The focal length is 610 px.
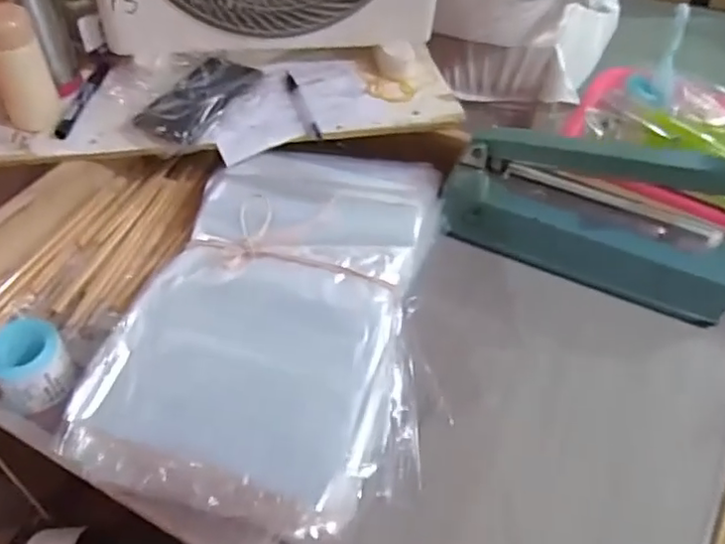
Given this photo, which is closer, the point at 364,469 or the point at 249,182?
the point at 364,469

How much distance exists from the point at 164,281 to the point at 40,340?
0.375ft

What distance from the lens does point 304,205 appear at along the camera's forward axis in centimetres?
60.7

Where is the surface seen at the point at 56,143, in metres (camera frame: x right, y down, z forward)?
(-0.337, -0.141, 0.654)

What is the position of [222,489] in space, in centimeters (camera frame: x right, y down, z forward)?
(-10.2, 15.8, 44.2)

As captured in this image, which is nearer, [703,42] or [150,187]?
[150,187]

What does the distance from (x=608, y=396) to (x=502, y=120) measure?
0.59m

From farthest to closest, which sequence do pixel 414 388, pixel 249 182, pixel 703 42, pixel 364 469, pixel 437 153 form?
pixel 703 42 → pixel 437 153 → pixel 249 182 → pixel 414 388 → pixel 364 469

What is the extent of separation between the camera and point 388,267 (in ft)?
1.87

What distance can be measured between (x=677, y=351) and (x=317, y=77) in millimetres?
508

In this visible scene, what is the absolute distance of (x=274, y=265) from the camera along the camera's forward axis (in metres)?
0.56

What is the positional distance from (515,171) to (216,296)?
0.34 meters

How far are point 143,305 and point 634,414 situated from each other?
17.57 inches

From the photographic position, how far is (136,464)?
17.47 inches

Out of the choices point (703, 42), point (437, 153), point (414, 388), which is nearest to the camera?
point (414, 388)

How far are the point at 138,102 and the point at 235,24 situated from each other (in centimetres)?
14.6

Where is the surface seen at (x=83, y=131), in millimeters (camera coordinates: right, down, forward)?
(-311, -157, 665)

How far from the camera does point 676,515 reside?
19.69 inches

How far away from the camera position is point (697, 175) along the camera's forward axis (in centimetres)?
57.4

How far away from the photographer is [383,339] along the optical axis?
0.52 meters

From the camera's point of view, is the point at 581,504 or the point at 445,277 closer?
the point at 581,504

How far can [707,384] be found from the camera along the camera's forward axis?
0.58 metres

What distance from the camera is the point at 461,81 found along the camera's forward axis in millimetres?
1027
